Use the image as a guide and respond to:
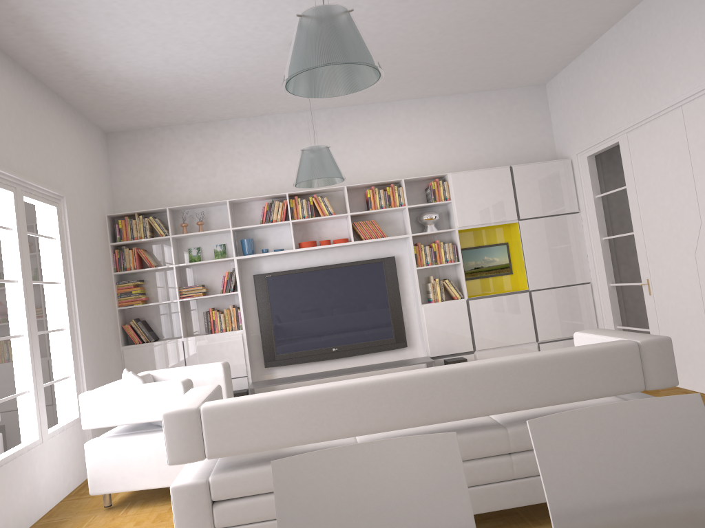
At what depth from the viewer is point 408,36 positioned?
5508 millimetres

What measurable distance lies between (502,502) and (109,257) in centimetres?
512

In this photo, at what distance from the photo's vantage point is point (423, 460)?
1.54 metres

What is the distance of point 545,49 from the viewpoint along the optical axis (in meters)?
6.34

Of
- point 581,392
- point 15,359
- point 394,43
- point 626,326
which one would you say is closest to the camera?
point 581,392

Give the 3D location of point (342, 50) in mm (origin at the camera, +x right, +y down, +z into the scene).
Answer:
(-42, -839, 2549)

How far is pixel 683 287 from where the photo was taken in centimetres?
539

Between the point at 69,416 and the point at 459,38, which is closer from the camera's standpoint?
the point at 69,416

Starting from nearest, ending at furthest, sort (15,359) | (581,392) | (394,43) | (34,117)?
(581,392)
(15,359)
(34,117)
(394,43)

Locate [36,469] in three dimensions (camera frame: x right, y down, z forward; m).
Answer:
(-2.26, 1.56, 4.36)

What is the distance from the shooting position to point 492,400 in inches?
121

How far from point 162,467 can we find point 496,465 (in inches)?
93.7

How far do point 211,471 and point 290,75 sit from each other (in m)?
1.98

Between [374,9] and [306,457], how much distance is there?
4155mm

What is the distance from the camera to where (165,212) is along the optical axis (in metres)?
7.06

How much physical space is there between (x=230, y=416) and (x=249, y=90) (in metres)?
4.24

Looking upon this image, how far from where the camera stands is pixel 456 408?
3051mm

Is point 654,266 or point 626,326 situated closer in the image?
point 654,266

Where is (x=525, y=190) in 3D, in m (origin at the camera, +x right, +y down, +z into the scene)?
(2.01, -0.71, 7.10)

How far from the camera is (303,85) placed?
9.48ft

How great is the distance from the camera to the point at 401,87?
6.96 metres

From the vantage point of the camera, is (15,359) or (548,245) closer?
(15,359)

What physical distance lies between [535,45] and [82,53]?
4243 millimetres
